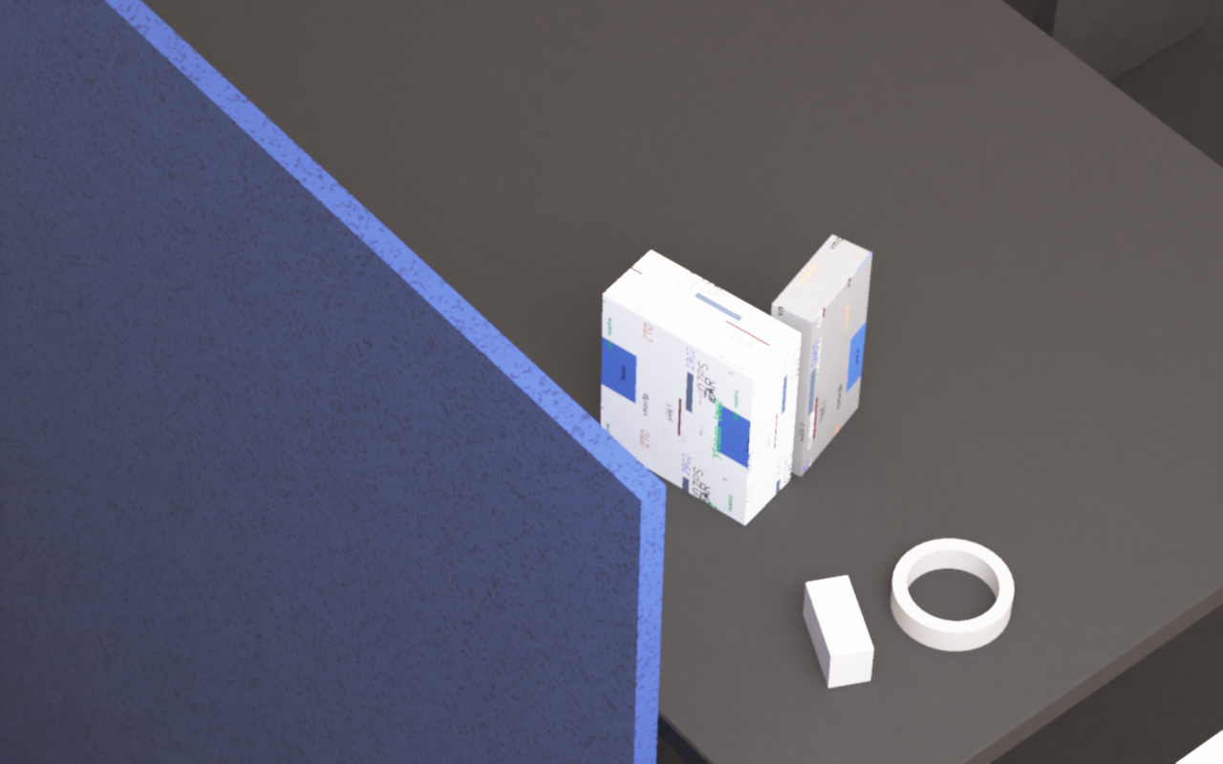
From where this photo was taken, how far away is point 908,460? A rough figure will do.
around 3.1 m
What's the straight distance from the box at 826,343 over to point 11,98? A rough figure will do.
around 0.7 m
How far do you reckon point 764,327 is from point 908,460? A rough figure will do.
around 0.2 m
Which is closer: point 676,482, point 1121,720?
point 676,482
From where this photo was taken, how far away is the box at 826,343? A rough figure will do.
around 3.0 m
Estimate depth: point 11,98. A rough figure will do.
around 2.9 m
